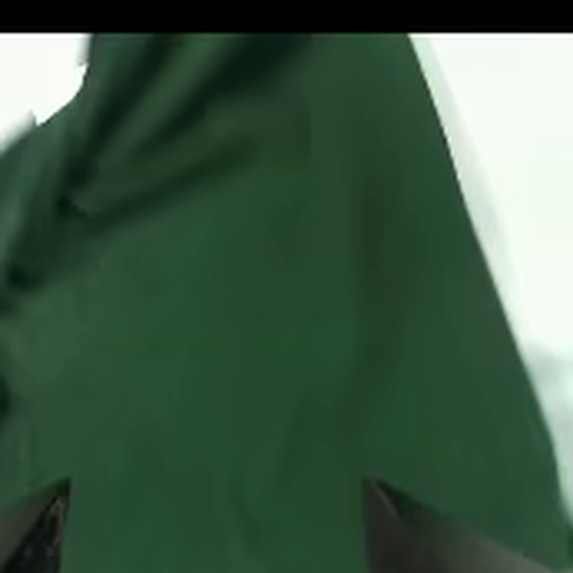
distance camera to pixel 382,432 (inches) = 13
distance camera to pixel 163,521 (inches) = 16
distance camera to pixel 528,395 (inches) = 12
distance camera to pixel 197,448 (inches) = 16
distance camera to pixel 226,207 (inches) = 15
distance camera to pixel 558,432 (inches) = 11
